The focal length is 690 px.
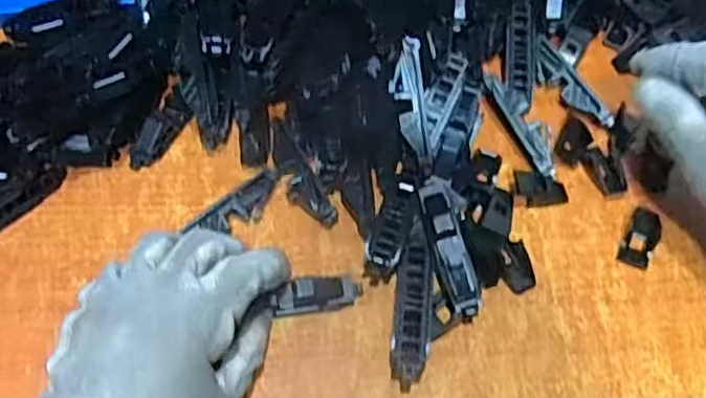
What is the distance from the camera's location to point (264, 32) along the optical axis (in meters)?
0.43

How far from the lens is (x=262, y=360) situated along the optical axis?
1.195ft

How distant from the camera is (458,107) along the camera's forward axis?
1.433 ft

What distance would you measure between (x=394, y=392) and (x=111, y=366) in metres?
0.14

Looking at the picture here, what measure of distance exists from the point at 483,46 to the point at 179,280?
0.916 feet

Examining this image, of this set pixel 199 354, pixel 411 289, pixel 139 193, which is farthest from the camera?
pixel 139 193

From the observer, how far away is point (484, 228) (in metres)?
0.40

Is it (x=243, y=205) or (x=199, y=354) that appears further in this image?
(x=243, y=205)

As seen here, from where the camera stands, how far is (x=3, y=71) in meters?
0.41

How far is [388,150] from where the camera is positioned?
42.5cm

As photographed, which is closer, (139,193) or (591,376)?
(591,376)

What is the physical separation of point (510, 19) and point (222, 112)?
0.691ft

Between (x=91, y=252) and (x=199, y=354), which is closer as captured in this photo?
(x=199, y=354)

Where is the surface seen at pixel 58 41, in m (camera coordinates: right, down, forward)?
(-0.185, -0.099, 0.431)

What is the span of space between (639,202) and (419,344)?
18.2cm

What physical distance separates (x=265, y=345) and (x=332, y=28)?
204 millimetres

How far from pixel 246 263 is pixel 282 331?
0.06 m

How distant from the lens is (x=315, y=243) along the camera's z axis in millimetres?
408

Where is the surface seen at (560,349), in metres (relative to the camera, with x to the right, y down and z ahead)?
(0.116, 0.084, 0.383)

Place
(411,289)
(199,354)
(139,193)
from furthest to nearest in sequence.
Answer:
(139,193) > (411,289) > (199,354)

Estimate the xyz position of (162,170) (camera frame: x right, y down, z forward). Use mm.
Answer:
(-118, -18, 428)

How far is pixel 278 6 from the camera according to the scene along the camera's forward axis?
0.44 metres

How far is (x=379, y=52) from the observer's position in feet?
1.42
